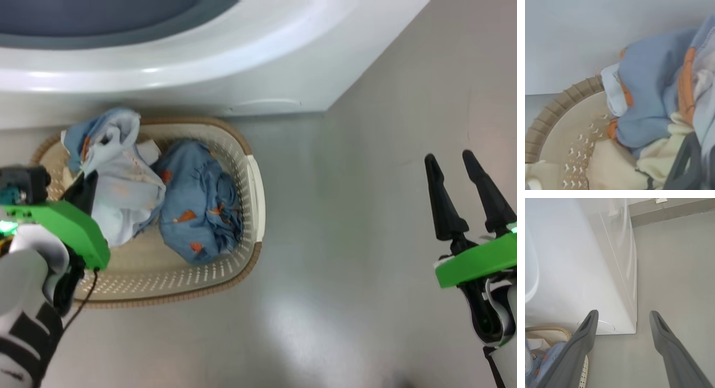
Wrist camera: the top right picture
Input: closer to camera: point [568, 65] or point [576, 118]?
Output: Point [576, 118]
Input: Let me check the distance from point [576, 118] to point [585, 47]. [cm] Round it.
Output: 5 cm
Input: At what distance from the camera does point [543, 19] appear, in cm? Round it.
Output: 17 cm
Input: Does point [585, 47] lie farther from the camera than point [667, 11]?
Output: Yes
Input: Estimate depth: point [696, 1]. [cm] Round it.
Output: 15 cm
